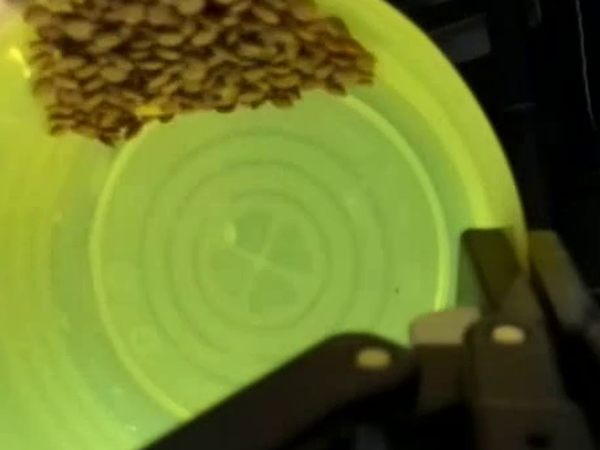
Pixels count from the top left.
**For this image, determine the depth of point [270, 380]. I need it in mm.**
About 115 mm.

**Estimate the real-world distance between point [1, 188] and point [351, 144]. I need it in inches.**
About 2.8 in.

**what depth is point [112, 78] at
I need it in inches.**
About 7.6 in.

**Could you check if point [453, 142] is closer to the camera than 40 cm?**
Yes.

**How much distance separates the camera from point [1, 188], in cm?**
About 19.7 cm.

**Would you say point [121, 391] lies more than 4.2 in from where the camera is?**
Yes.

